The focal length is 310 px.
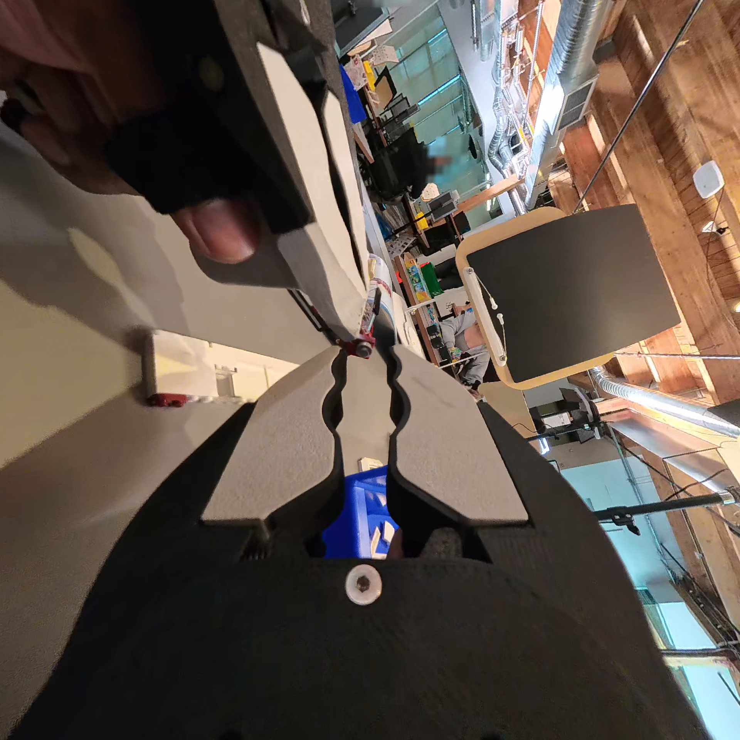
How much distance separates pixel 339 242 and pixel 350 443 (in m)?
0.220

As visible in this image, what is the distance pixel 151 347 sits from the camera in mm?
146

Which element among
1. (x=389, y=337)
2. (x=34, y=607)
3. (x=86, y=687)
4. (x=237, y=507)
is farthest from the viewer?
(x=389, y=337)

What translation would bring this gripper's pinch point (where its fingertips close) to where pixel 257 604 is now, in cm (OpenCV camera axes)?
(-1.6, 4.4, -9.7)

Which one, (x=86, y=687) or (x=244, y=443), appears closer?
(x=86, y=687)

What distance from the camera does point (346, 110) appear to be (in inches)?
5.25

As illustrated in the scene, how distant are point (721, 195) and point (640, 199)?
1283 mm

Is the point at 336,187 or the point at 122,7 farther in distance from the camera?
the point at 336,187

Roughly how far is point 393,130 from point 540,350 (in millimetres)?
4991

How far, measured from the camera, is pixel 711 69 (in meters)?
2.494

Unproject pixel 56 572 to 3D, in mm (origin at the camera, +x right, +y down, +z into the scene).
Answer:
(-101, 65, 100)

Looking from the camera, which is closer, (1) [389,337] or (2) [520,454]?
(2) [520,454]

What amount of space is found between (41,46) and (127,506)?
141 mm

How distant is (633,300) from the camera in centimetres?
64.0

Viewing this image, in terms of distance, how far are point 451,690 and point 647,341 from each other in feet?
20.998

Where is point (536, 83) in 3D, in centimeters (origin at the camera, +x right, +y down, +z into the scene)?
(260.5, -449.5, 486.4)

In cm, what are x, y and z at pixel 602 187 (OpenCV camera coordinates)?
(337.6, -265.4, 450.6)

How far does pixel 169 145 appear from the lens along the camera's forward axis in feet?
0.268

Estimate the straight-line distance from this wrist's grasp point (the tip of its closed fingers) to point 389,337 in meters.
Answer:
0.387

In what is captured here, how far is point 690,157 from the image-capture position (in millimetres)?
3217

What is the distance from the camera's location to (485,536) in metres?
0.061

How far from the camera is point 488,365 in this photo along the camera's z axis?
98.93 inches

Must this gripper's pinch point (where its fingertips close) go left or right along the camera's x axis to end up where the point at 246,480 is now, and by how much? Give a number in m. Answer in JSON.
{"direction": "left", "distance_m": 0.027}

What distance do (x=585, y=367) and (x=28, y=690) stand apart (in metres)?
0.749

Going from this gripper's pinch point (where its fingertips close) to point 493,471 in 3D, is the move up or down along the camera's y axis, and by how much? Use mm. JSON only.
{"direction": "down", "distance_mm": 32}

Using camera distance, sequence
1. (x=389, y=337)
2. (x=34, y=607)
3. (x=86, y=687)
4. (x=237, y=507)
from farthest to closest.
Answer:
(x=389, y=337) → (x=34, y=607) → (x=237, y=507) → (x=86, y=687)

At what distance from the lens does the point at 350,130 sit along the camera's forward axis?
0.134m
